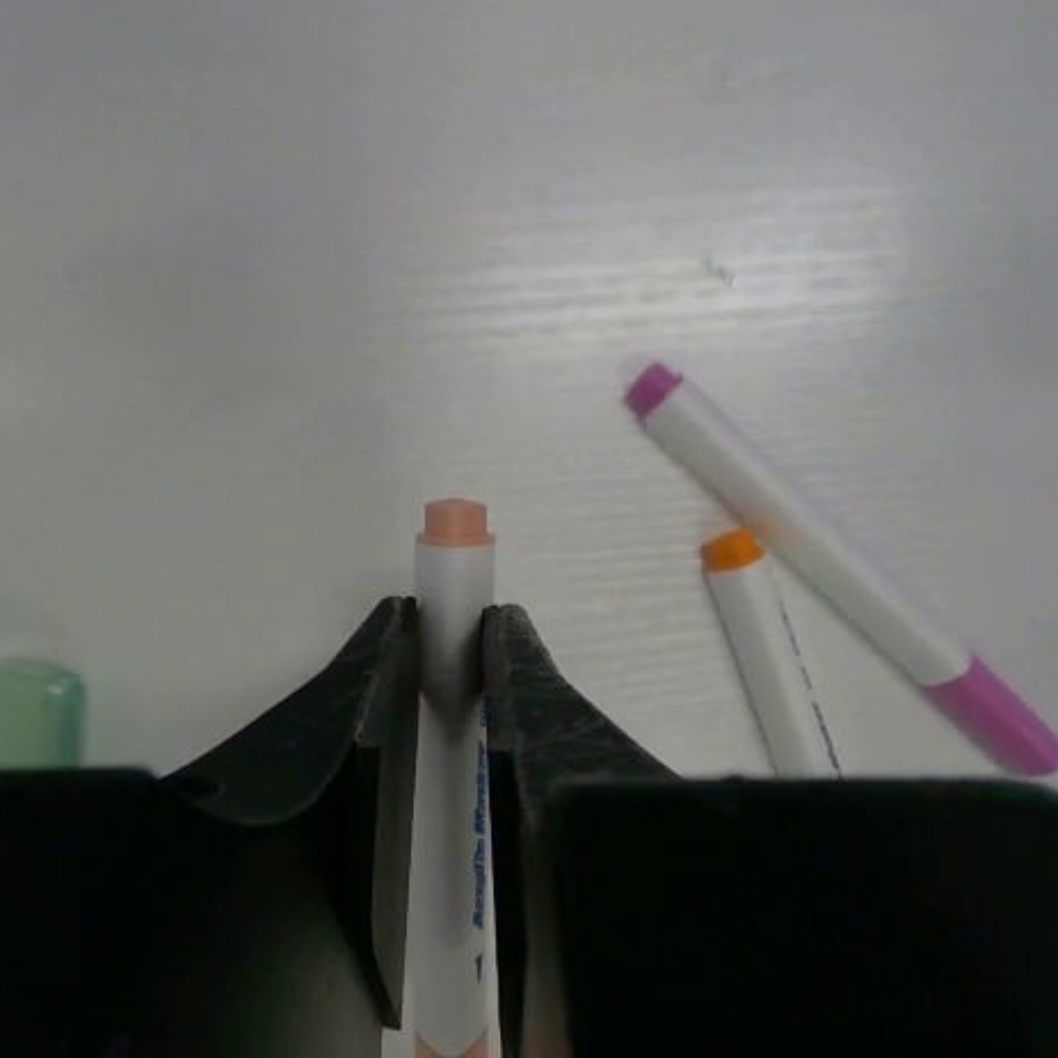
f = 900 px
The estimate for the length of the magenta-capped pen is twelve centimetres.
